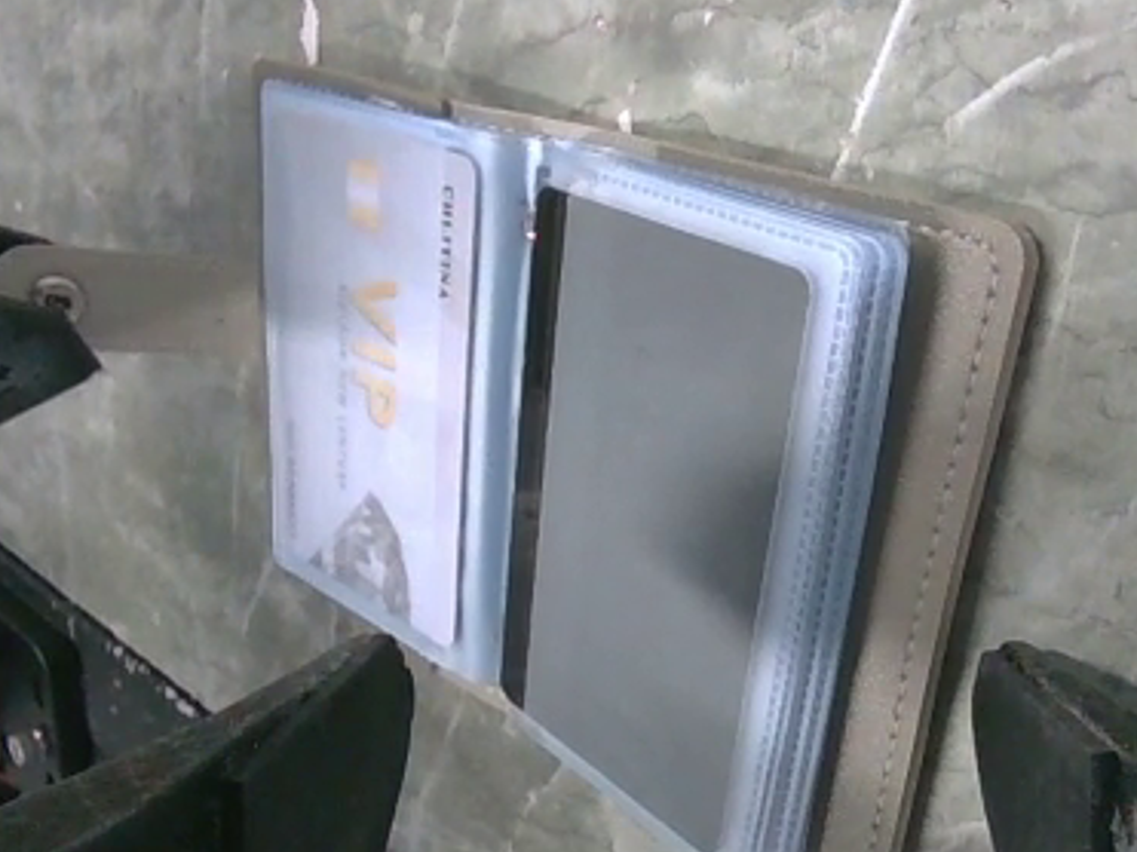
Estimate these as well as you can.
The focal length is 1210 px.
### If this photo were rotated 90 degrees clockwise, would the pale VIP card at <369, 206> end up above or below the wallet? Answer in JSON.
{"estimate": "above"}

### If a scanner moves across this frame right to left, which of the pale VIP card at <369, 206> or the wallet gets scanned earlier? Answer in JSON.
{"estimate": "the wallet"}

### Suppose the picture is drawn on a screen starting at its bottom row. Which shows up first, the pale VIP card at <369, 206> or the wallet? Answer in JSON.
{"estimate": "the wallet"}

